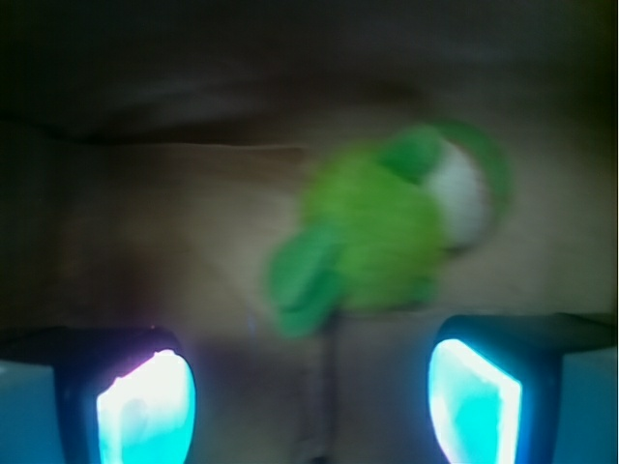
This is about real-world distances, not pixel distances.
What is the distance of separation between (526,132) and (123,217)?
0.490ft

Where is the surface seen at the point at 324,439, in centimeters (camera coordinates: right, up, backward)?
(1.1, -7.3, -11.2)

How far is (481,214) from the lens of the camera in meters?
0.103

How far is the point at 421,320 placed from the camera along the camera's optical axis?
0.108 metres

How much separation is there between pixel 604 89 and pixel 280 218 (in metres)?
0.120

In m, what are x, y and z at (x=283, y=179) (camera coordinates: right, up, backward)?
(-0.004, 0.020, -0.114)

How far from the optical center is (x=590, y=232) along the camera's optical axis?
9.9cm

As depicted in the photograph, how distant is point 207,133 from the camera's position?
114 mm

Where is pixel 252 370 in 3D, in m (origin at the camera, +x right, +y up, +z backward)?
(-0.015, -0.049, -0.116)

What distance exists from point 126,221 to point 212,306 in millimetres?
48

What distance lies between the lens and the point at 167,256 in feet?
0.395

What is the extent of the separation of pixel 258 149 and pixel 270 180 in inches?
0.47

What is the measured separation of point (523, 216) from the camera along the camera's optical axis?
0.103 metres

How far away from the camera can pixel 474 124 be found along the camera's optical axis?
0.105m

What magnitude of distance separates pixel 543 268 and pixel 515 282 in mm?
11

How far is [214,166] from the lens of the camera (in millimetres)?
117

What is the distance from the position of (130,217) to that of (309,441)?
108mm

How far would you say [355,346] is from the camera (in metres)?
0.110
